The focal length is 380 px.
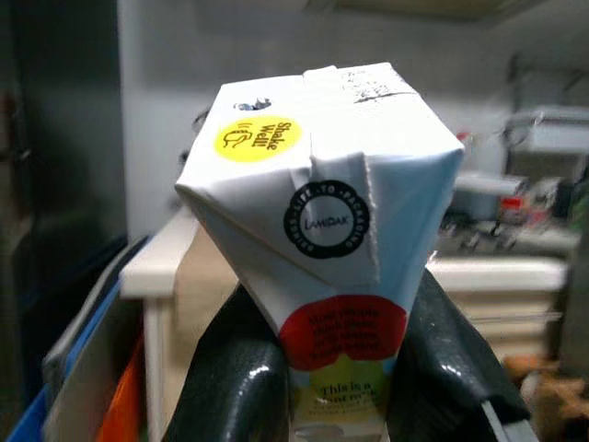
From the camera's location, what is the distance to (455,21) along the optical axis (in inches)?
38.94

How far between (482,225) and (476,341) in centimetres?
96.3

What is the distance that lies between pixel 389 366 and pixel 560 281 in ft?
2.450

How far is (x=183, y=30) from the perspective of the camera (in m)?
0.897

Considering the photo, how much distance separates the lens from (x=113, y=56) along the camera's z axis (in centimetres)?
84.8

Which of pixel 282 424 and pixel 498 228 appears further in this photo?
pixel 498 228

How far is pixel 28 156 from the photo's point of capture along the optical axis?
50.2cm

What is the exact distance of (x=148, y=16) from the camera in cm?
87.9

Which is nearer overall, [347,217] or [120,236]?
[347,217]

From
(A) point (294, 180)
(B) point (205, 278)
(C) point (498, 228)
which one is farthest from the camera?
(C) point (498, 228)

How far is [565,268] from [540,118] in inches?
19.99

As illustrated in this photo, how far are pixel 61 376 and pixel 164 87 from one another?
0.723 metres

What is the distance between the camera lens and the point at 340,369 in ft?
0.204

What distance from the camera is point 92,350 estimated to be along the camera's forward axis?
50.3 centimetres

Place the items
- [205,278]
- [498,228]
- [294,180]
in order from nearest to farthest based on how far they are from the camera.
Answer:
1. [294,180]
2. [205,278]
3. [498,228]

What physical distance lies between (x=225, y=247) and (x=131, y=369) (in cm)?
63.1

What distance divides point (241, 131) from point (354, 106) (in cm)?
2.1

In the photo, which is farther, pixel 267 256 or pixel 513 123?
pixel 513 123

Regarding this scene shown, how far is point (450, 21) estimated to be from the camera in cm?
98.8

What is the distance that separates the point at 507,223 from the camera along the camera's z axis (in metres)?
0.906

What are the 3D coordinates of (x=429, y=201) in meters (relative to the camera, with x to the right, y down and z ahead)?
(0.020, -0.003, 0.057)

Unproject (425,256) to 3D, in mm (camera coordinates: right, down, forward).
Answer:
(20, 5, 58)

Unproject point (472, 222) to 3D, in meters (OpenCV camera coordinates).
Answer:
(0.441, -0.004, 0.946)
